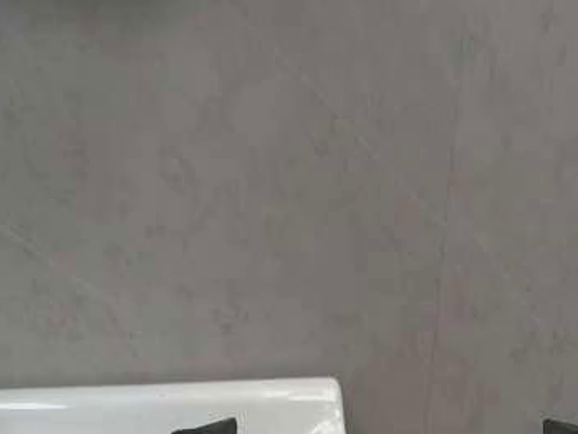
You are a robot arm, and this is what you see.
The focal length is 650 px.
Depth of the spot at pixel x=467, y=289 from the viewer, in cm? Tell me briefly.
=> I'd estimate 46.3 cm.
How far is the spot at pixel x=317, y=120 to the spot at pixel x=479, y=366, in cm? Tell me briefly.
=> It's about 23.0 cm.
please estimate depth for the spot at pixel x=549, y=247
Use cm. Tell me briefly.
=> Roughly 46.1 cm from the viewpoint.
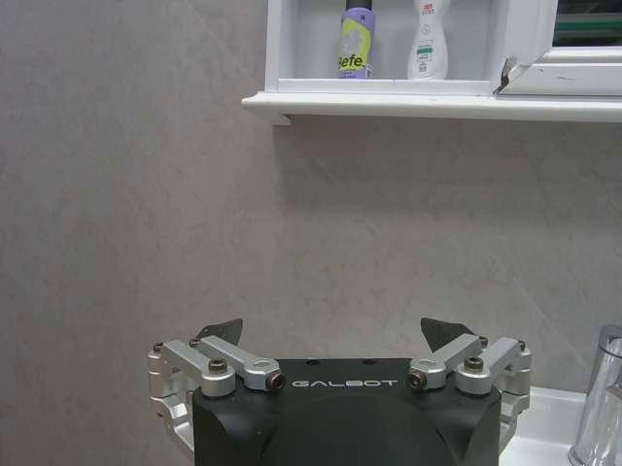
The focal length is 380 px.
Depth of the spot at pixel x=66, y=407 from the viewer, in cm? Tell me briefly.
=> I'd estimate 69.4 cm.
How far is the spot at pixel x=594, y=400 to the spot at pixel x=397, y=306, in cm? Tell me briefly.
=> It's about 26.0 cm.
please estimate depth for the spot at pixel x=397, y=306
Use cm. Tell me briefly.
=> Roughly 56.4 cm from the viewpoint.
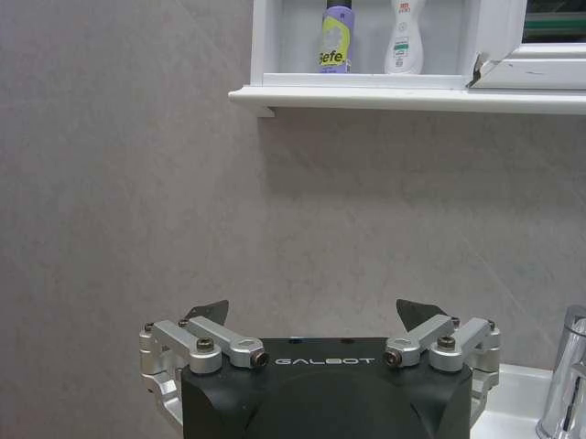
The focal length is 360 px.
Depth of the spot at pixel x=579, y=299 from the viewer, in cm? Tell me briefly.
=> I'd estimate 51.3 cm.
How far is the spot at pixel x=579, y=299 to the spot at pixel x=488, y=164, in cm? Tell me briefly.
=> It's about 23.8 cm.
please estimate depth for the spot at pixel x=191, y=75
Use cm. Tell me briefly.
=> Roughly 57.1 cm from the viewpoint.
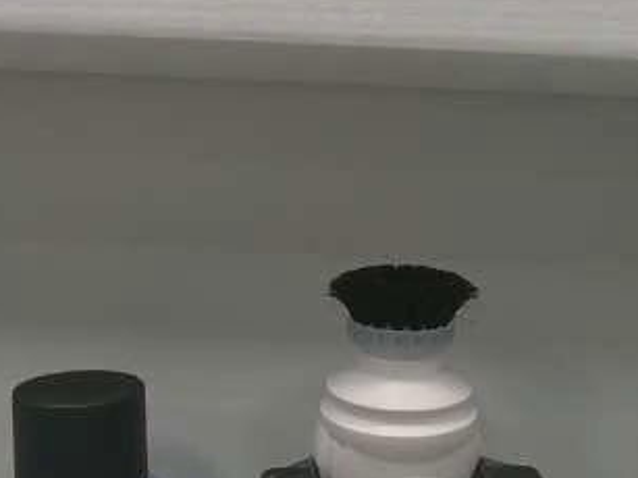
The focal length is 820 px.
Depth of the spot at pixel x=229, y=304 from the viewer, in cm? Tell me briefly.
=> I'd estimate 25.9 cm.
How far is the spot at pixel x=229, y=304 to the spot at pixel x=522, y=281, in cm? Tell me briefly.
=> It's about 9.3 cm.
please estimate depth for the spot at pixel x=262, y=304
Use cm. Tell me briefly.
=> Roughly 25.8 cm from the viewpoint.
